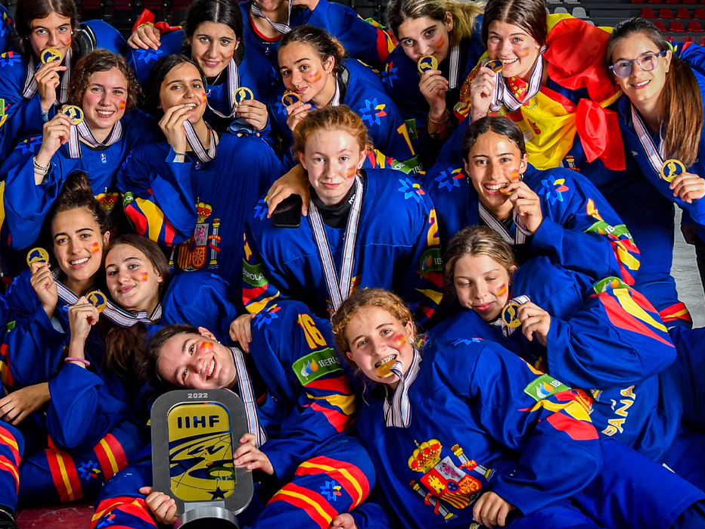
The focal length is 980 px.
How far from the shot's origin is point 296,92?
3.85 meters

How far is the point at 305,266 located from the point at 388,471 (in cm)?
85

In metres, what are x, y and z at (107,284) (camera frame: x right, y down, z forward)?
(-0.87, 0.07, 3.44)

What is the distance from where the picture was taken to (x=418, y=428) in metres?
2.72

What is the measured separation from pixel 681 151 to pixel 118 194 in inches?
83.9

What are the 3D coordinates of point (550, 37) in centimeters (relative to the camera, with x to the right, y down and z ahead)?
(76, -88, 387)

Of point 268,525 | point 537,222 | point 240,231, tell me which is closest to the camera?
point 268,525

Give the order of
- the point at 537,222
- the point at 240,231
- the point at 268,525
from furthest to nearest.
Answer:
the point at 240,231 > the point at 537,222 > the point at 268,525

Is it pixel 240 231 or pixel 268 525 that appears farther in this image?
pixel 240 231

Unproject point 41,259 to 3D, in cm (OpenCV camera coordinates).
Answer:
(-113, -2, 348)

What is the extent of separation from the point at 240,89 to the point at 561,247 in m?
1.57

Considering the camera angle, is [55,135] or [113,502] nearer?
[113,502]

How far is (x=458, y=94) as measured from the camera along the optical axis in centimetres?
408

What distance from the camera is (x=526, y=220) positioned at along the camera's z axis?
320 cm

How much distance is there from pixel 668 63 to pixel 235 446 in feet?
6.82

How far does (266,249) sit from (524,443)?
1164mm

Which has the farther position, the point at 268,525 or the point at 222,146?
the point at 222,146

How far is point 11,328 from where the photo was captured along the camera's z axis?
340cm

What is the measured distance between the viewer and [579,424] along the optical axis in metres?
2.60

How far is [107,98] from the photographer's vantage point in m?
3.76

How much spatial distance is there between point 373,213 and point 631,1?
686 inches

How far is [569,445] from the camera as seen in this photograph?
2.52m

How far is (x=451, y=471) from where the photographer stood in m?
2.67
